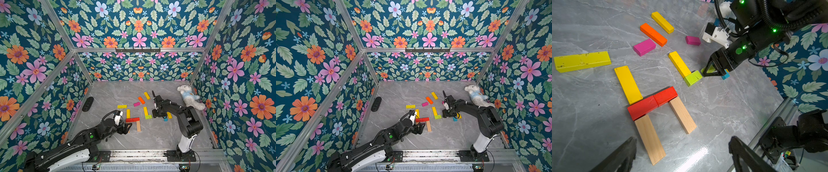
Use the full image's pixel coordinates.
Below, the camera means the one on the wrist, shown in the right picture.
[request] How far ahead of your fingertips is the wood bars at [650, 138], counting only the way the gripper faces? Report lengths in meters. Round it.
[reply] Roughly 0.07 meters.
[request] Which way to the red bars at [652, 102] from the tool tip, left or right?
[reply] Left.
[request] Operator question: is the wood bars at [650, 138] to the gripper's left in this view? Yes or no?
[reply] Yes.
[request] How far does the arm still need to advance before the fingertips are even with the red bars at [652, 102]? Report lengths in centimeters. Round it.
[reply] Roughly 13 centimeters.
